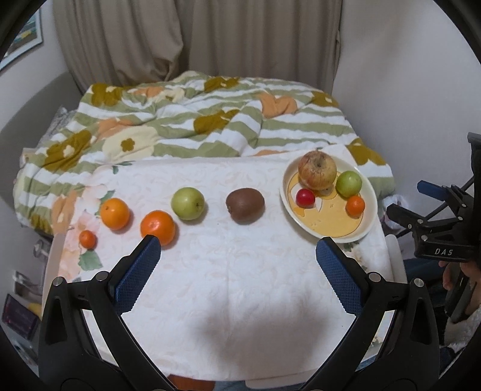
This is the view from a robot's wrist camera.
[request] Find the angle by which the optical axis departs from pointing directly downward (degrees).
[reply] 34 deg.
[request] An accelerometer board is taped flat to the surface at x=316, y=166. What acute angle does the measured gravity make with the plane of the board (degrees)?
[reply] 71 deg.
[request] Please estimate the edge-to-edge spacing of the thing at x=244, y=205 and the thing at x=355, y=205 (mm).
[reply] 155 millimeters.
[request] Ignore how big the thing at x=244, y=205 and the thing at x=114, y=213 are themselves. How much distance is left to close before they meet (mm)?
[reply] 177 millimeters.
